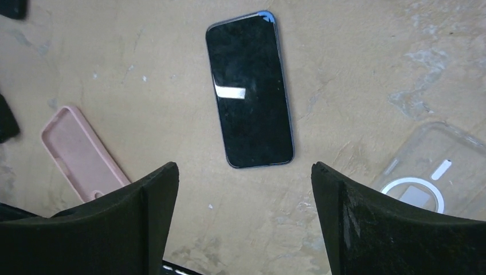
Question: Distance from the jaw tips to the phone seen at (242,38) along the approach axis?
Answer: 141 millimeters

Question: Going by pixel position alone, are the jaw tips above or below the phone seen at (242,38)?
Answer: below

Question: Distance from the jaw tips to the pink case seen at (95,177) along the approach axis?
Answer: 88 millimeters

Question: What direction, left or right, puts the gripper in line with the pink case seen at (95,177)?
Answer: left

